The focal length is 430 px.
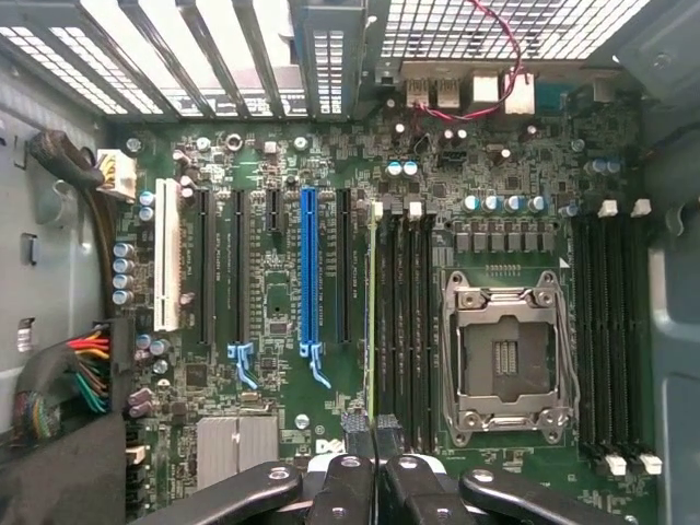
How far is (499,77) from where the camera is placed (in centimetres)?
24.1

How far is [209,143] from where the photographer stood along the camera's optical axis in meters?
0.259

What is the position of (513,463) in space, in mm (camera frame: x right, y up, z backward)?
(98, -117, -255)

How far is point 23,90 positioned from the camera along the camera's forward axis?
0.629 feet

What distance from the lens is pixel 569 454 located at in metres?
0.257

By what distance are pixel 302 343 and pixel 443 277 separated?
0.089 metres

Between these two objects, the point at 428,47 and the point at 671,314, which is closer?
the point at 428,47

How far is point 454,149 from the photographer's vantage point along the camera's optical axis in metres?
0.265

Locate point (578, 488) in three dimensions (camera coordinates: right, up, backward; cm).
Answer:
(13.8, -13.3, -25.6)

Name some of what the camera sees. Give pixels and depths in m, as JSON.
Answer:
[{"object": "ram", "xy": [372, 316], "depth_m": 0.255}, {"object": "CPU socket", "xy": [505, 356], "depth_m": 0.256}]

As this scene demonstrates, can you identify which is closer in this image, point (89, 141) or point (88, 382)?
point (88, 382)

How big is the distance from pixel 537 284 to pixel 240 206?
184 mm

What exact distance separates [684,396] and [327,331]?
205 mm

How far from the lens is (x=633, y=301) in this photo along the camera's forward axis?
0.850 ft

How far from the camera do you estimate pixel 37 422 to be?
180mm

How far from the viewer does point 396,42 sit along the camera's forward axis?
0.699ft

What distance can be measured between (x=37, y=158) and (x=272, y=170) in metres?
0.117

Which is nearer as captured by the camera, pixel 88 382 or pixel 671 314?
pixel 88 382
